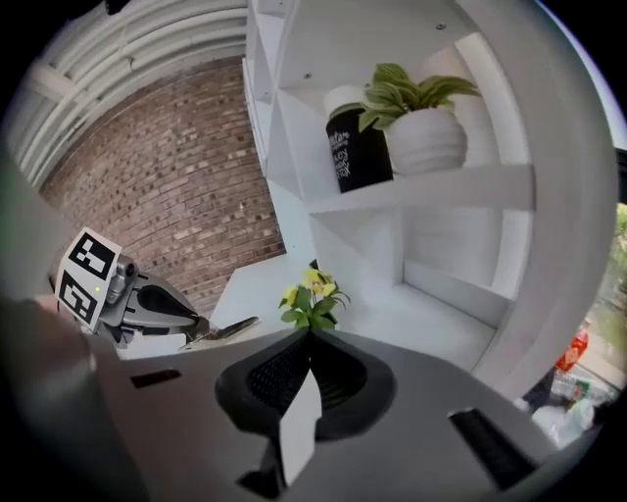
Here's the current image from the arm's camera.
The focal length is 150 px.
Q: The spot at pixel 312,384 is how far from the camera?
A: about 0.188 m
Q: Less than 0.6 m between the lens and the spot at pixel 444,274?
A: yes
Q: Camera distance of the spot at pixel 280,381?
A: about 0.070 m
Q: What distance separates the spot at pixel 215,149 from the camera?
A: about 0.749 m
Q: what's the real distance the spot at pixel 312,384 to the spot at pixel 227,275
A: about 0.999 m
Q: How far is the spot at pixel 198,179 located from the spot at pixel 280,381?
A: about 1.158 m
